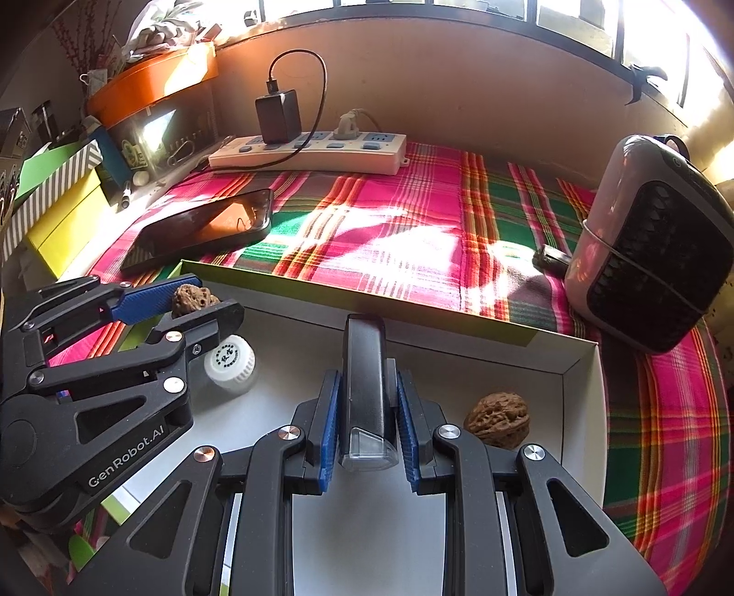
Guess how far the spot at pixel x=553, y=139 is from the lens. Answer in meters. Digits only. -> 0.278
Give the range difference of the spot at pixel x=501, y=148 relative to the spot at pixel x=223, y=361. Answer in meters. Digits only. -> 0.202
How far from the camera would you say the spot at pixel x=589, y=206 is, in meters? Digits only. -> 0.257
Is the spot at pixel x=399, y=466 nearer the camera than the spot at pixel x=370, y=186 is? -> Yes.
